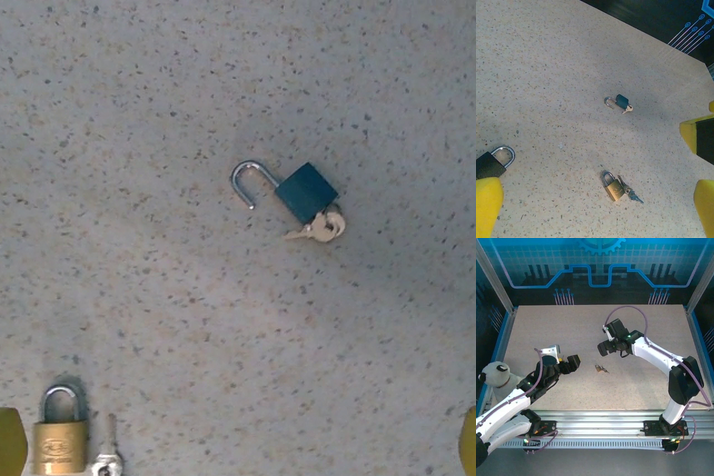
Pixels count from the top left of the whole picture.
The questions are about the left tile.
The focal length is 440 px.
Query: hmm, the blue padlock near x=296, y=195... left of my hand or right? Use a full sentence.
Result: The blue padlock near x=296, y=195 lies to the gripper's right.
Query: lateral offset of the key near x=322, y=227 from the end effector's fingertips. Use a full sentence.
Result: The left-right offset of the key near x=322, y=227 with respect to the end effector is 45 mm right.
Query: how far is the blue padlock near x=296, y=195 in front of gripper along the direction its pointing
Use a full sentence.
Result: Looking down the gripper's axis, the fingertips are behind the blue padlock near x=296, y=195 by 155 mm.
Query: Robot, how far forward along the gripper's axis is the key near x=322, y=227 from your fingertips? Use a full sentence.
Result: The axial distance from the jaws to the key near x=322, y=227 is 149 mm.
